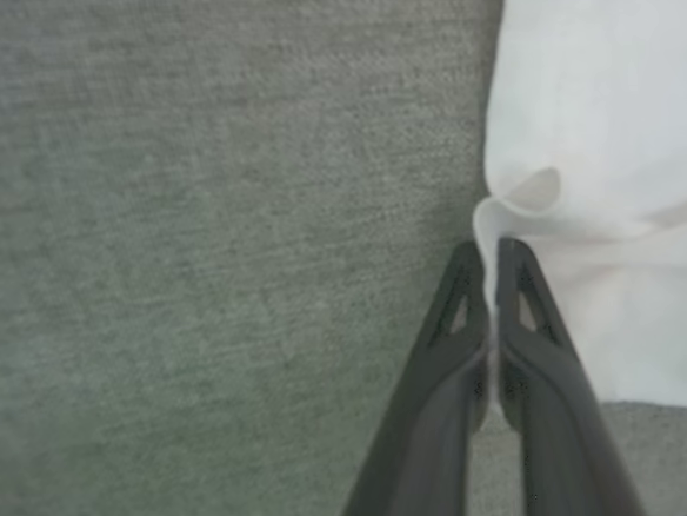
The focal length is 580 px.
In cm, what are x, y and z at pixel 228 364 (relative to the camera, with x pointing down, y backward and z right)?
(1.7, -10.2, -1.8)

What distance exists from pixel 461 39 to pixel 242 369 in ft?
0.213

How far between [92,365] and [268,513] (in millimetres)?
42

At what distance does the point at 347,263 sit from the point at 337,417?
3.0 cm

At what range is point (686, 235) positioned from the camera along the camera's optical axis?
101mm

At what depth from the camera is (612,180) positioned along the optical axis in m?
0.095

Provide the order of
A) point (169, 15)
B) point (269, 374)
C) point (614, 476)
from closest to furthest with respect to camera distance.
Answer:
point (614, 476), point (169, 15), point (269, 374)

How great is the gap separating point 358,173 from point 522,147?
28mm

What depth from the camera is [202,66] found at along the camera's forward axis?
85mm

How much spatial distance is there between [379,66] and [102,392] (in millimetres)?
67

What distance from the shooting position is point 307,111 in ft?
0.292

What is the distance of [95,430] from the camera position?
0.104 meters

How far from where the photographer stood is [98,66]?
84mm

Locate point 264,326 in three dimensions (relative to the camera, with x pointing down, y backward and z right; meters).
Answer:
(0.011, -0.100, -0.012)

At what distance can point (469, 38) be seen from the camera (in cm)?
8.7

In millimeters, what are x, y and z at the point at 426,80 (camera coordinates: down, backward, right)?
(-28, -89, 13)

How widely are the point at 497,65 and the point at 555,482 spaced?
2.46 inches

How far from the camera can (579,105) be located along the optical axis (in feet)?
0.302

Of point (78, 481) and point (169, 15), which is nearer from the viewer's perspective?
point (169, 15)

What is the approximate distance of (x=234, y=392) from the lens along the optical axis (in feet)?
0.342

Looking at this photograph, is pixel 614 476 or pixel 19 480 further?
pixel 19 480

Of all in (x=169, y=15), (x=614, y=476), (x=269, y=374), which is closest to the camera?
(x=614, y=476)

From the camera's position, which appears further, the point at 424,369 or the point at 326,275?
the point at 326,275
